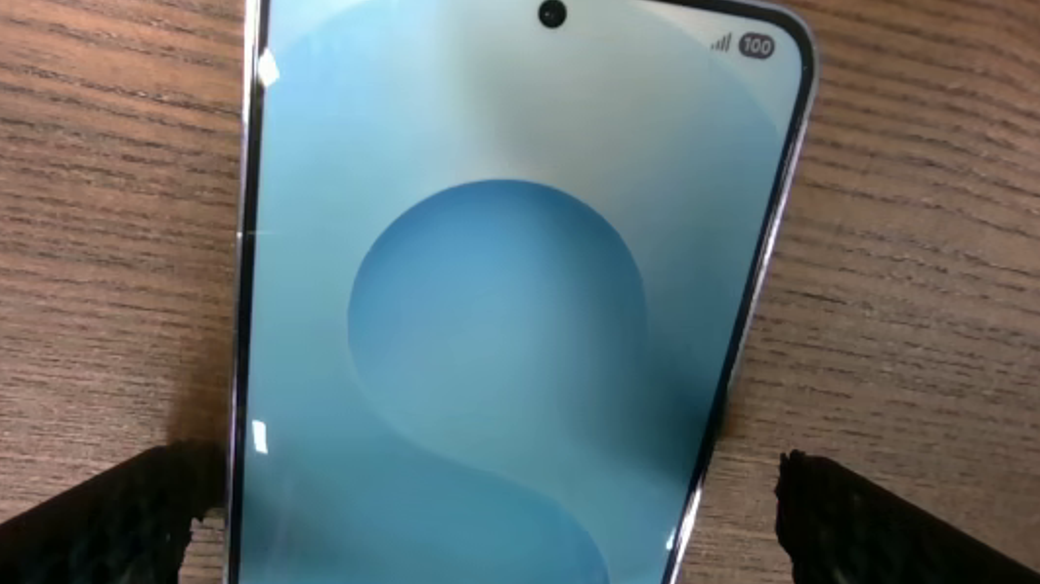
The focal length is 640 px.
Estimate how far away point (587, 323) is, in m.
0.093
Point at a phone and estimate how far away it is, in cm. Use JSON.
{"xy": [522, 120], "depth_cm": 8.3}
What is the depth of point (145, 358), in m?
0.092
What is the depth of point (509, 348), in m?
0.092
